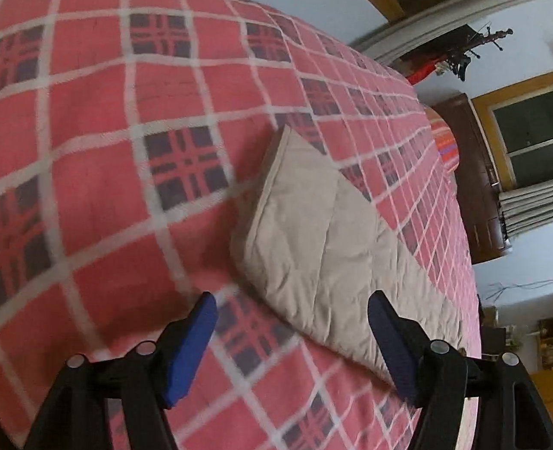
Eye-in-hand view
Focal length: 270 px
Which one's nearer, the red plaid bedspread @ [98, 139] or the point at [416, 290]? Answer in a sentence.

The red plaid bedspread @ [98, 139] is nearer.

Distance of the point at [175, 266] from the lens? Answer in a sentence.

It's 0.112 m away.

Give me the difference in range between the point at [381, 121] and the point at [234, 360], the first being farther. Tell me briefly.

Close to 0.211 m.

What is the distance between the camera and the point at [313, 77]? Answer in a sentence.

It's 0.230 m away.

